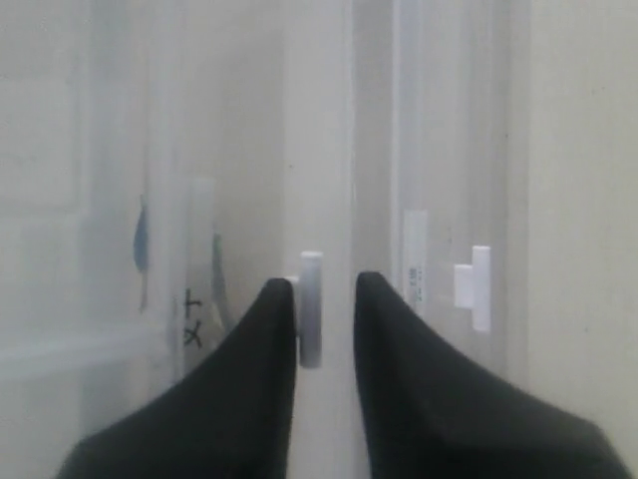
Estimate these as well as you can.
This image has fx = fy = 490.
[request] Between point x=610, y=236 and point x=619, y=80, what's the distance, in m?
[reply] Approximately 0.053 m
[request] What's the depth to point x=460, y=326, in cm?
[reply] Approximately 20.7 cm
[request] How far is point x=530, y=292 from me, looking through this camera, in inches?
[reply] Approximately 7.3 in
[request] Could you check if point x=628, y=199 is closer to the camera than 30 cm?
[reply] Yes
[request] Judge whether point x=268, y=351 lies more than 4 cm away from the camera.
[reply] Yes
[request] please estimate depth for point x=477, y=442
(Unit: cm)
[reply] Approximately 5.4 cm
